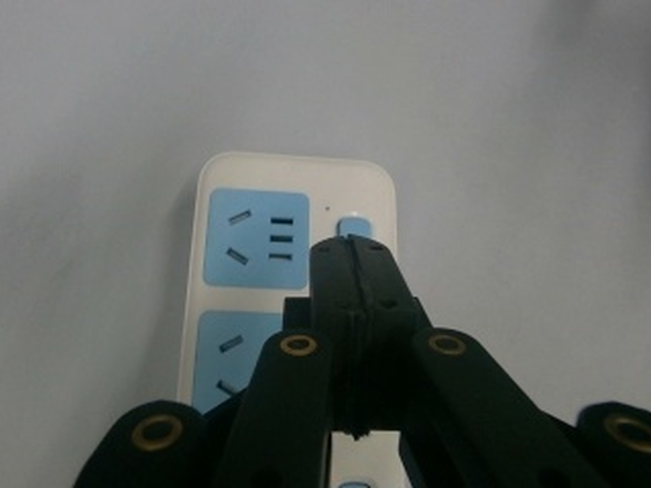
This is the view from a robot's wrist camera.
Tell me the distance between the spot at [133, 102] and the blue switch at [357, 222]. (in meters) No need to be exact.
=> 0.12 m
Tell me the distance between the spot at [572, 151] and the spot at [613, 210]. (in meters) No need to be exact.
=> 0.03 m
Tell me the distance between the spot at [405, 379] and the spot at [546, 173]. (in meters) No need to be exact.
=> 0.17 m
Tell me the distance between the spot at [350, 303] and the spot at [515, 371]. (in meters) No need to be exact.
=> 0.13 m
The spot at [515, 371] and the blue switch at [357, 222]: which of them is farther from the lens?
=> the spot at [515, 371]
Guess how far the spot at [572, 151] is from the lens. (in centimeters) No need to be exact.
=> 21 cm
